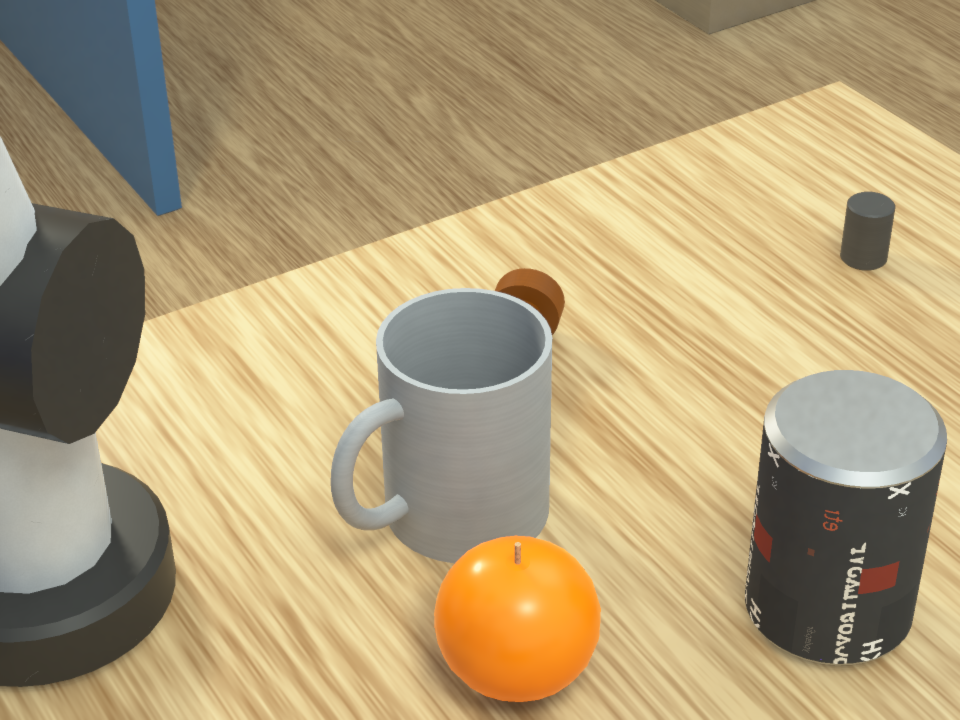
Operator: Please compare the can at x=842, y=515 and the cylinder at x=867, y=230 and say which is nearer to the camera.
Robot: can
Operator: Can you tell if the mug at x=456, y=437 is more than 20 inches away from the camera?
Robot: yes
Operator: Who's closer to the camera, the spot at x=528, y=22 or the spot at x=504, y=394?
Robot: spot at x=504, y=394
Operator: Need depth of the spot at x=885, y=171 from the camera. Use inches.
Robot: 43.2
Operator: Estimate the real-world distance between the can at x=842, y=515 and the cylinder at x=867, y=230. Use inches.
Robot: 12.4
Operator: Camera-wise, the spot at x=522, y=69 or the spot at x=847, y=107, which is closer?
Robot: spot at x=847, y=107
